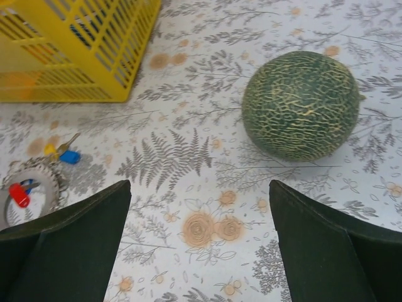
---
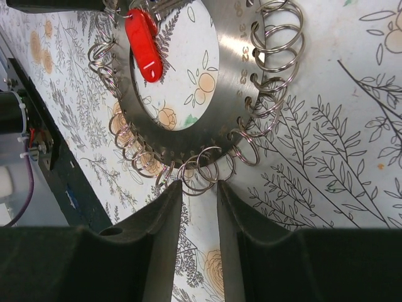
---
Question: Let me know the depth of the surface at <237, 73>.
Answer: 132 mm.

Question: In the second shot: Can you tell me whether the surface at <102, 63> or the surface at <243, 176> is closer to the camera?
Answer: The surface at <243, 176>.

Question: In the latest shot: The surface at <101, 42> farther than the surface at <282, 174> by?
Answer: 88 mm.

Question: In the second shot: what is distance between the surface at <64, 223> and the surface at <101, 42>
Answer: 298 mm.

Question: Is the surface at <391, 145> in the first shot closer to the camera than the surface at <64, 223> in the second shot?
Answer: Yes.

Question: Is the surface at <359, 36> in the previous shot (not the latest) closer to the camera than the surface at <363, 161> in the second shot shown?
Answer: No.

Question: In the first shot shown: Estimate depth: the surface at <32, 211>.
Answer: 411 mm.

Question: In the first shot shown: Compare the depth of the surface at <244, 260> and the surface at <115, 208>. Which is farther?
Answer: The surface at <244, 260>.

